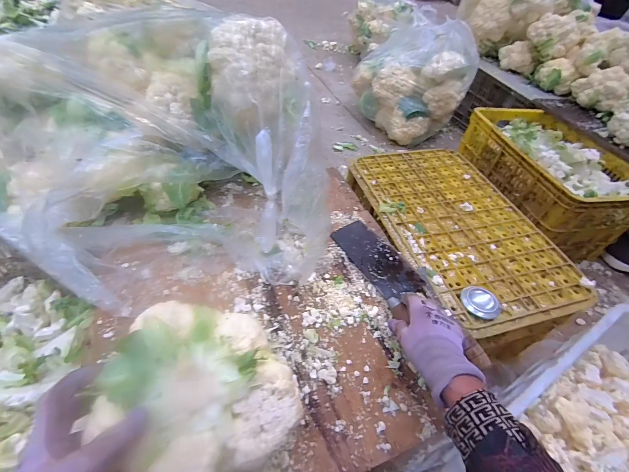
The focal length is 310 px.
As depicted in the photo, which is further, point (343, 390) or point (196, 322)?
point (343, 390)

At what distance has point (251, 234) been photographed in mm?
554

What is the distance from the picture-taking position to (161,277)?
49.7 cm

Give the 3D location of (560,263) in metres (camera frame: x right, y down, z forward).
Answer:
(0.504, 0.057, 0.629)

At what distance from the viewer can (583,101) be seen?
1.263 m

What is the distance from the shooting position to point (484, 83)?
158.4cm

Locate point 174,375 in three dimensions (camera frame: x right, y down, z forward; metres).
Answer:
(-0.130, 0.130, 0.286)

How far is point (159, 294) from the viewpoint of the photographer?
1.578 feet

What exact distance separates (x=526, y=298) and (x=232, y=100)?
0.612 metres

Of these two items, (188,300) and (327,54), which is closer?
(188,300)

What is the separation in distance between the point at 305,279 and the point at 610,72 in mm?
1598

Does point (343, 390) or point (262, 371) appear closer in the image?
point (262, 371)

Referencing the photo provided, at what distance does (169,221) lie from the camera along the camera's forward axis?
0.585m

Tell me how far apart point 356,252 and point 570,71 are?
1.502 meters

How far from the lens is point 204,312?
1.203 ft

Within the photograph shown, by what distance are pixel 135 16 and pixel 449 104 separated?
120.2 cm

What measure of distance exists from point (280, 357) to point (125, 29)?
2.052 ft

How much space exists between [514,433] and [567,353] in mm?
280

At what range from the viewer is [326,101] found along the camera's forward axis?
1735 mm

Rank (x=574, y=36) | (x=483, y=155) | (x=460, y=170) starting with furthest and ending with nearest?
(x=574, y=36)
(x=483, y=155)
(x=460, y=170)

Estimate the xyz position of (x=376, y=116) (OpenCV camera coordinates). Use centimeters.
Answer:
(30.8, -59.9, 154.0)

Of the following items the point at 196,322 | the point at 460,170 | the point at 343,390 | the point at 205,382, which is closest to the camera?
the point at 205,382

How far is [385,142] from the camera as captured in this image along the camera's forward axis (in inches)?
58.69
